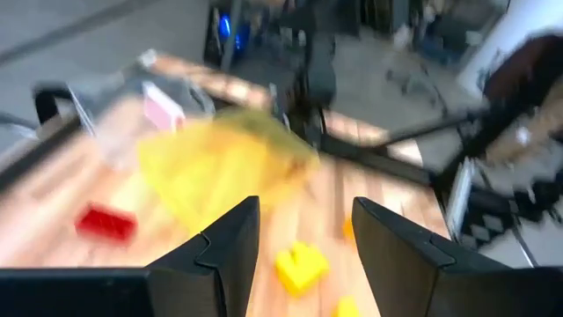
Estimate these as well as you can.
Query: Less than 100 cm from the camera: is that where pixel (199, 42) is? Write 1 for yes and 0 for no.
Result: 0
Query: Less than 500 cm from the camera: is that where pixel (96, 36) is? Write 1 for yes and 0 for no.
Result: 1
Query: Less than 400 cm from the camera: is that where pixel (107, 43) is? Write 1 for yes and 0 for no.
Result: 1
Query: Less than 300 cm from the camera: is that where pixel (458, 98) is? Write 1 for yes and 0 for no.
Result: 0
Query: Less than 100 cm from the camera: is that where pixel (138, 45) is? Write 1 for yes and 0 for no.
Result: 0
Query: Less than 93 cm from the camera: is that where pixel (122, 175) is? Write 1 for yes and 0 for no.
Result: 1
